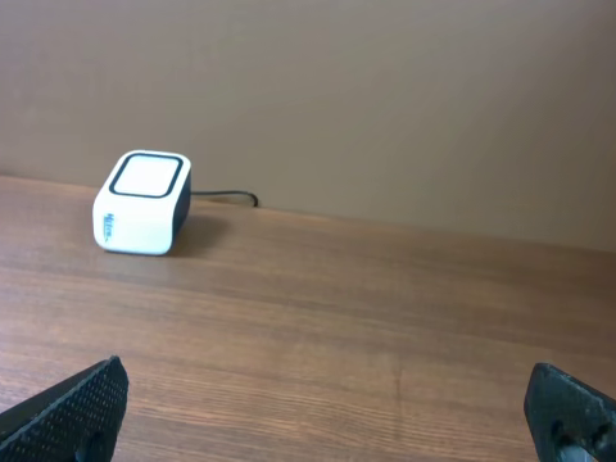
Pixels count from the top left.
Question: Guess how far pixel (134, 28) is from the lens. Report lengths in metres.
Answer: About 0.55 metres.

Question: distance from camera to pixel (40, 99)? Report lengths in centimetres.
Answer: 61 centimetres from the camera.

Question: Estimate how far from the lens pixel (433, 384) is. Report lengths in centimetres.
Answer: Estimated at 35 centimetres.

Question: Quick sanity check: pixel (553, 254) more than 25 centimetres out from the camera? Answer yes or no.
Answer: Yes

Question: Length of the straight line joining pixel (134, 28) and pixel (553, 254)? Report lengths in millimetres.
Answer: Close to 662 millimetres.

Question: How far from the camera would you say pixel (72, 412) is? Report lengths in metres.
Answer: The camera is 0.08 metres from pixel (72, 412).

